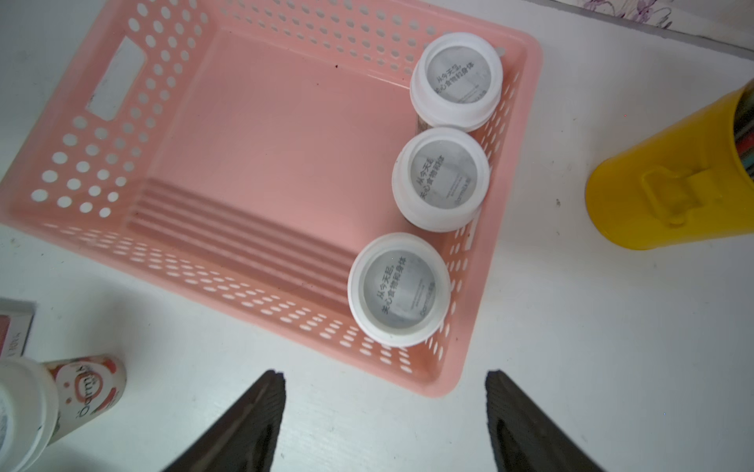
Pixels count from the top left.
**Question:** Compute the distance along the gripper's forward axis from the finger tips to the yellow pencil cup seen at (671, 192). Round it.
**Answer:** That'd be 0.12 metres.

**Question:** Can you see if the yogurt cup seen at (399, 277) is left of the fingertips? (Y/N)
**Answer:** N

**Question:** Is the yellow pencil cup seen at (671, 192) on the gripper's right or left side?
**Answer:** My answer: right.

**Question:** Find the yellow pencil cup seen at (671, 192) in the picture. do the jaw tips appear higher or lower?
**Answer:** In the picture, the jaw tips appear lower than the yellow pencil cup seen at (671, 192).

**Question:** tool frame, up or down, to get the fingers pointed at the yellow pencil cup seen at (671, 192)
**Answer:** You'd move up.

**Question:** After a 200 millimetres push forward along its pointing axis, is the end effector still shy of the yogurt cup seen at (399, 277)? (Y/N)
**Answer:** N

